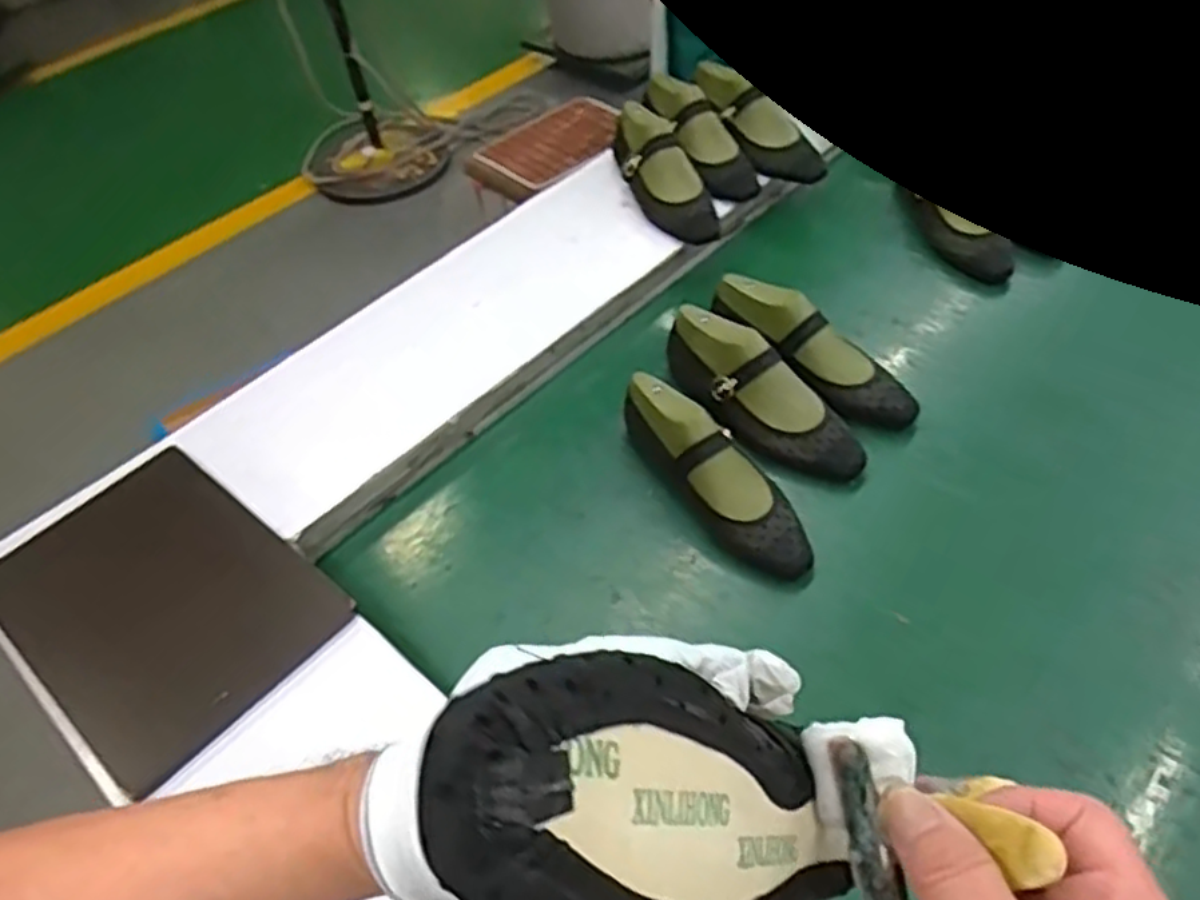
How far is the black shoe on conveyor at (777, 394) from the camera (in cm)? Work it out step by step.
Opposite edges: (673, 318), (859, 475)
True size parallel to the image plane ≈ 27.5 cm
Size in the image = √((859 - 673)² + (475 - 318)²) = 243 px
Focal length ≈ 870 px
Depth = focal length · true size / size in the image = 870 · 27.5 / 243 = 98.5 cm
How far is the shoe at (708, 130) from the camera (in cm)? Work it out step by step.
Opposite edges: (657, 75), (748, 199)
True size parallel to the image plane ≈ 22.5 cm
Size in the image = √((748 - 657)² + (199 - 75)²) = 154 px
Depth = focal length · true size / size in the image = 870 · 22.5 / 154 = 127.1 cm
